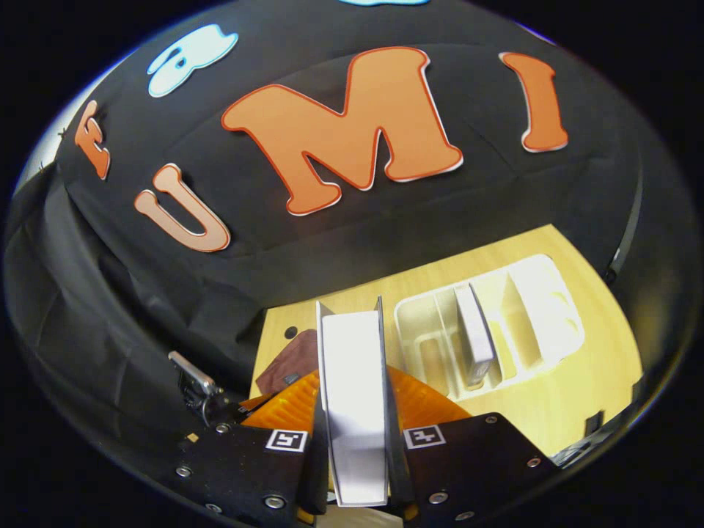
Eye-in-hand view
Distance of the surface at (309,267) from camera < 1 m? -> Yep.
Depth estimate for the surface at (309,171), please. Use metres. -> It's roughly 0.392 m from the lens.
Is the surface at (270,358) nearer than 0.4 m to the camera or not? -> Nope.
